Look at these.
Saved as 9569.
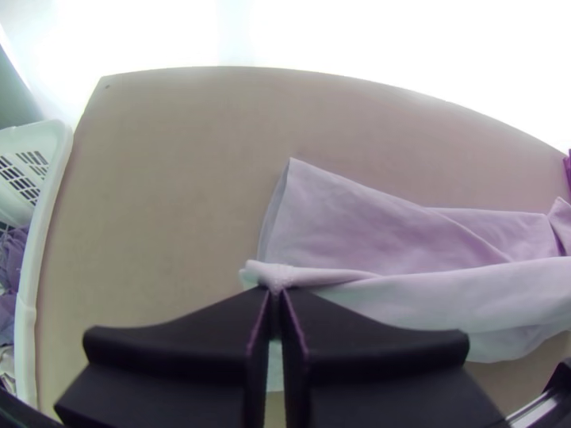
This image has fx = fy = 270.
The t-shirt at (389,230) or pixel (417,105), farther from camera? It would be pixel (417,105).
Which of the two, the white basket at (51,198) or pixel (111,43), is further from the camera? The farther one is pixel (111,43).
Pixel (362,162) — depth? 28.6 centimeters.
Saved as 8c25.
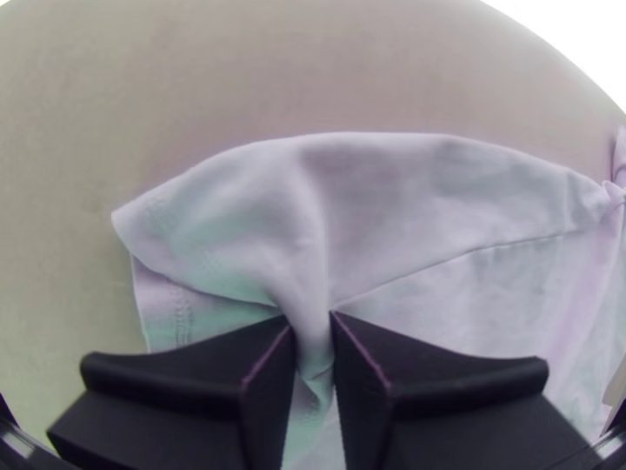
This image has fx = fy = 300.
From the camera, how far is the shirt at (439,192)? 12.9 centimeters or so.
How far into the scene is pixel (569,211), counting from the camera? Close to 15.7 centimeters.
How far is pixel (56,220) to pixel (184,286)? About 6.2 centimeters, straight-line.
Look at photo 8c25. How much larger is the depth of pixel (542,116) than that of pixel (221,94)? by 5.5 centimeters
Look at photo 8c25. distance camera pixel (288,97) Roughly 10.9 centimeters.
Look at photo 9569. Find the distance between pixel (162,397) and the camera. Estimated at 3.3 centimeters.
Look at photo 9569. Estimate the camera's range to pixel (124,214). 23.3 centimeters.
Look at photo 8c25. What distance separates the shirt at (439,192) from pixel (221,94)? It's about 10.3 centimeters.
